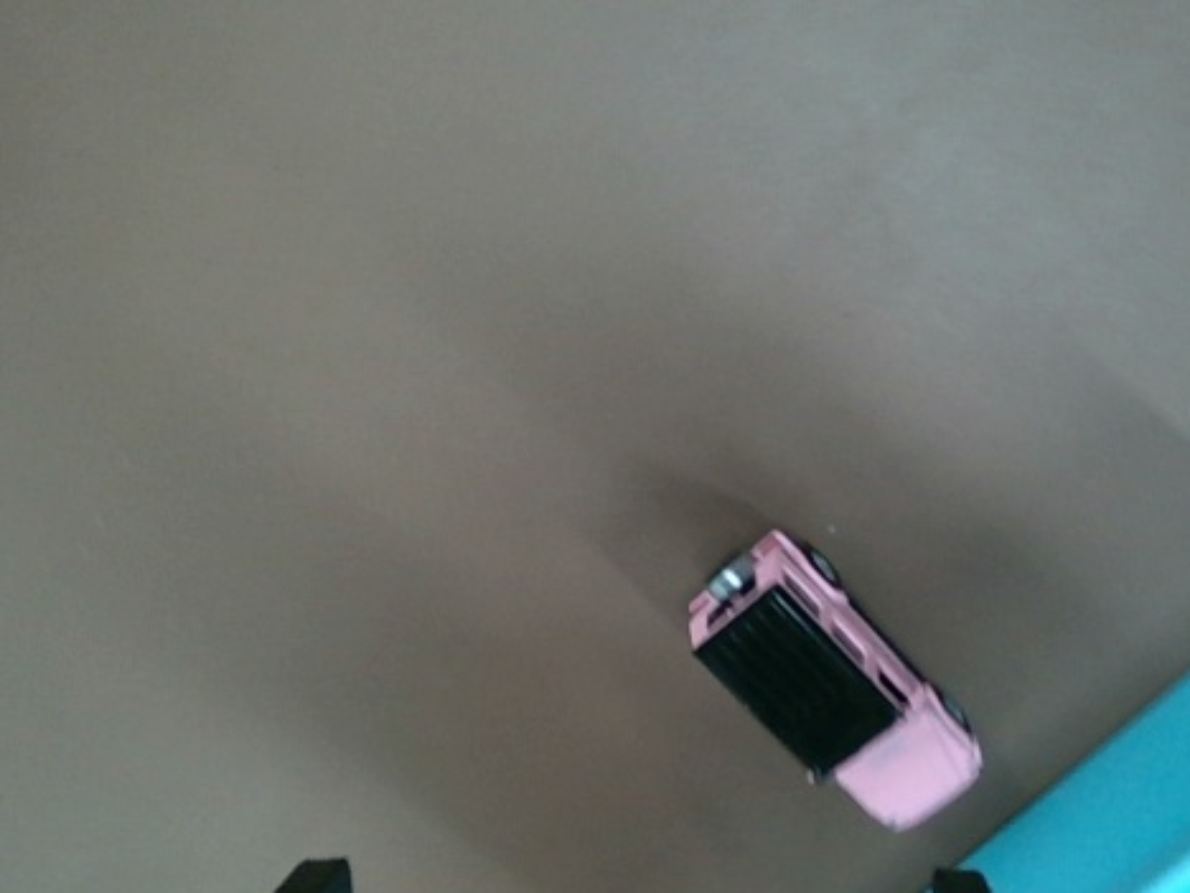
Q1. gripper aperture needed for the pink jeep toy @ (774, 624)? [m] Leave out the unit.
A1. 0.054

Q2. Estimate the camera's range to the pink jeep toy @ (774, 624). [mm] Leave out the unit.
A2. 343

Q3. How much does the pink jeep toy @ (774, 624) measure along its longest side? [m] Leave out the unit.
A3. 0.122

